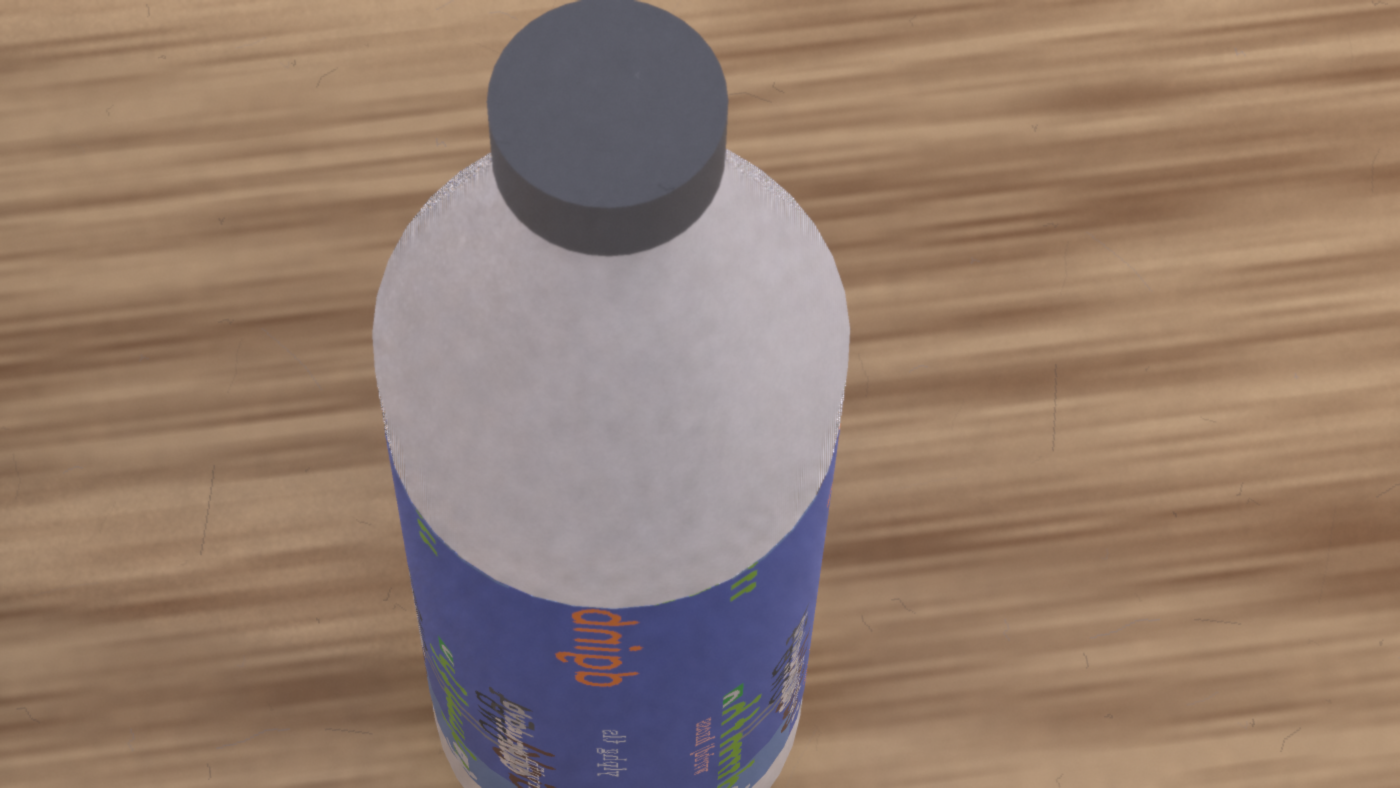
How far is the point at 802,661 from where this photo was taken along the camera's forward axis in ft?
1.814

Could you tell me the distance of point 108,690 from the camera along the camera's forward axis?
0.599 metres

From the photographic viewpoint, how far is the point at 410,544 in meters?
0.501

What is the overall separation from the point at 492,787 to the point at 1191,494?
0.483 feet

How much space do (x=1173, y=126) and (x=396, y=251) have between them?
234 millimetres

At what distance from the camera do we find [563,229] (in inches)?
16.00

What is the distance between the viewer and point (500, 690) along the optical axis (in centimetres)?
51.7

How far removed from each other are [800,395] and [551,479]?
0.121 ft

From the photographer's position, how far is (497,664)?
0.506 m

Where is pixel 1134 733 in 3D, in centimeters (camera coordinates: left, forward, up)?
(-8.0, 59.9, -6.2)

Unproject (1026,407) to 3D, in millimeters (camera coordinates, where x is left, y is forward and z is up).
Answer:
(-63, 626, -3)

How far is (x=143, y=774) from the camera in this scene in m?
0.593

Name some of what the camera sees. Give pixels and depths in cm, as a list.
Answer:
- bottle (612, 422): 43.6 cm

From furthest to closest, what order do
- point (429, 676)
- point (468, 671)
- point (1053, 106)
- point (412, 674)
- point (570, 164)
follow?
point (1053, 106)
point (412, 674)
point (429, 676)
point (468, 671)
point (570, 164)

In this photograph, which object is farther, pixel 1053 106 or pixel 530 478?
pixel 1053 106

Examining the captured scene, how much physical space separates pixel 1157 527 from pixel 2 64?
0.809ft

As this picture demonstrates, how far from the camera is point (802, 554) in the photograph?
1.619 feet

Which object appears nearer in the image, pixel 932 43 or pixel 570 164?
pixel 570 164
